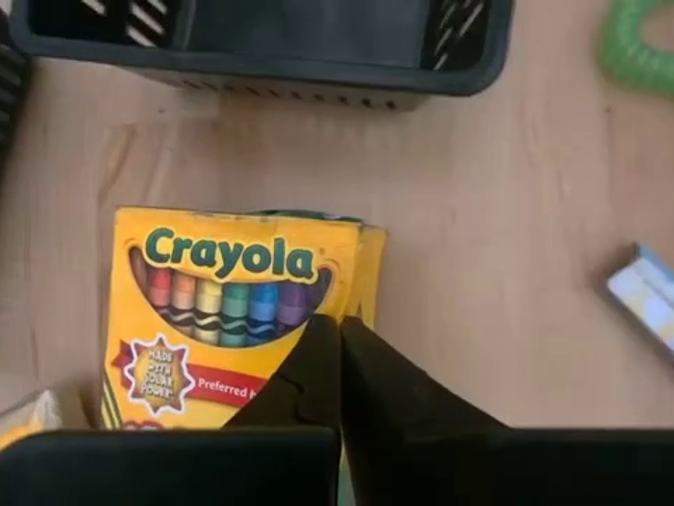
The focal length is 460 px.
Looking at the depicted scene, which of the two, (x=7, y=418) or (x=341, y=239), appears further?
(x=7, y=418)

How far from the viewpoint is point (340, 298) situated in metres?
0.104

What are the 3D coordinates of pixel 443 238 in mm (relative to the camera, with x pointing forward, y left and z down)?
(143, -32, -5)

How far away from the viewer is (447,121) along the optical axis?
0.144 m

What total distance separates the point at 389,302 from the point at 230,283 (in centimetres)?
5.5

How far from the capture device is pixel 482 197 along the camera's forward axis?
5.61 inches

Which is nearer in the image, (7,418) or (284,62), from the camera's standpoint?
(284,62)

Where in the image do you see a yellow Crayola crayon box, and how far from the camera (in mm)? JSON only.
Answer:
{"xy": [221, 323], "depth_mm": 110}

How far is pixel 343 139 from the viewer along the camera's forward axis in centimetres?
14.7

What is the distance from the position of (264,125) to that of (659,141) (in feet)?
0.386

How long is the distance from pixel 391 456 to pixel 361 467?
0.061 feet

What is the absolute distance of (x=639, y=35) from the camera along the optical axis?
13.8 cm

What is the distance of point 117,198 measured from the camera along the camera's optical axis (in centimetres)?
15.5

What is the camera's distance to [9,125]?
0.151 meters

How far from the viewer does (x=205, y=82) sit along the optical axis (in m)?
0.134

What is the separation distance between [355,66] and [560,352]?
10.1cm

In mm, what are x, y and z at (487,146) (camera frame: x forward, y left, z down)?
(143, -46, -32)

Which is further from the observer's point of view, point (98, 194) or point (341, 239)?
point (98, 194)
